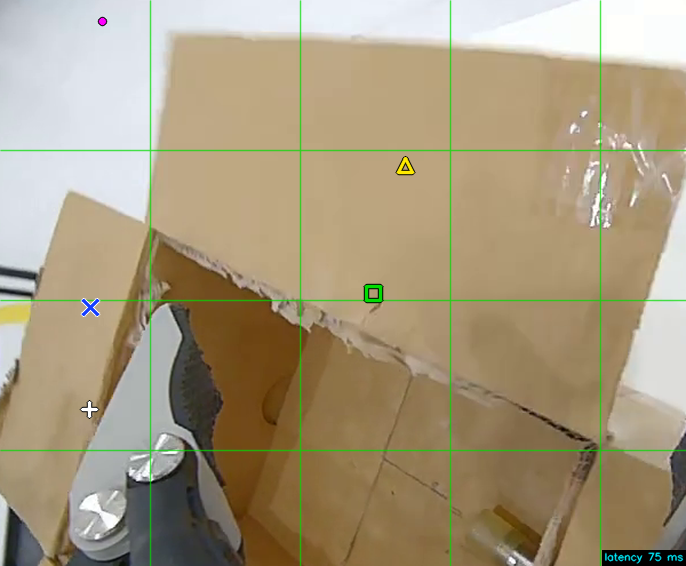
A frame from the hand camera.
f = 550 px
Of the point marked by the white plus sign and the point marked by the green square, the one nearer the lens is the point marked by the green square.
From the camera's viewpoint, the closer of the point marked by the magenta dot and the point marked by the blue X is the point marked by the blue X.
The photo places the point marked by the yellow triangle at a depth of 24 centimetres.
